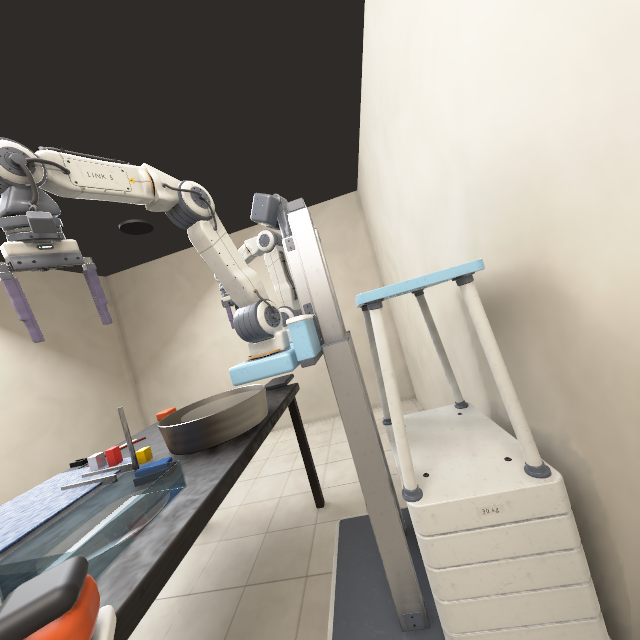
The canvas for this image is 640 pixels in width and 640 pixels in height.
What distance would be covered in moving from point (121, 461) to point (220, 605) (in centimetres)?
81.1

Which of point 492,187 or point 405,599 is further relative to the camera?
point 405,599

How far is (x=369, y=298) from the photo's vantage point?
63.4cm

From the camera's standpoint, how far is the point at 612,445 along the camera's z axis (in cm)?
51.8

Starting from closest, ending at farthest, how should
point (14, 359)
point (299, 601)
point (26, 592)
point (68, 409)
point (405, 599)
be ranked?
1. point (26, 592)
2. point (405, 599)
3. point (299, 601)
4. point (14, 359)
5. point (68, 409)

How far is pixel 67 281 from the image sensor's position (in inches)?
112.33

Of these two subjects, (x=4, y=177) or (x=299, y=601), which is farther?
(x=299, y=601)

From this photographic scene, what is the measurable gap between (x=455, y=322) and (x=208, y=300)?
281.0cm

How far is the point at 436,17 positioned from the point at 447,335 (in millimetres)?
1116

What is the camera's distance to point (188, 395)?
3.228 meters

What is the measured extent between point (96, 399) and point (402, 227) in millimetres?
3452

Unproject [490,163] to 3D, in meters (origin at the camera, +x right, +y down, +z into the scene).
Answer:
(0.417, -0.382, 0.638)

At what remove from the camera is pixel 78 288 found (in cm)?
295.0

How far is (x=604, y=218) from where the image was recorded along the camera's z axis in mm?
413

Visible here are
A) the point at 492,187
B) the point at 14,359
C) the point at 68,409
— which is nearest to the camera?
the point at 492,187

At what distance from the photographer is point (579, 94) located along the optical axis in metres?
0.398

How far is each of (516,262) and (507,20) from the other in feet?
1.523

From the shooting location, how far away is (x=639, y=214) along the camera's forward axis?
1.199ft

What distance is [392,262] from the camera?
2123 mm

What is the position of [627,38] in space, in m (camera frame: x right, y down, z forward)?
(0.384, -0.351, 0.326)

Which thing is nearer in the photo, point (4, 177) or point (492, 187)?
point (4, 177)

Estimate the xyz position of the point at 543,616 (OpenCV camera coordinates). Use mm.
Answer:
(510, 677, 596)

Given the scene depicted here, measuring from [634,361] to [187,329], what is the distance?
3.507 metres
